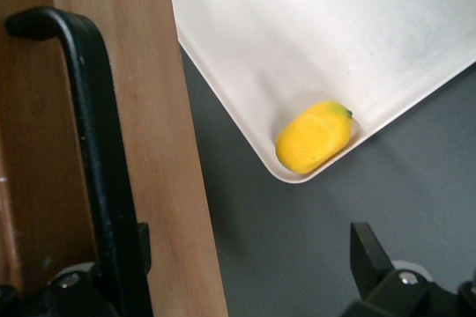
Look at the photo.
How would you describe where the small yellow oval fruit is, relative to the fingers, on all three gripper axes, in mm? right: 55 / up: 17 / forward: 152
How far are the pincers' tips from the black handle at (118,246), in mm? Number only. 63
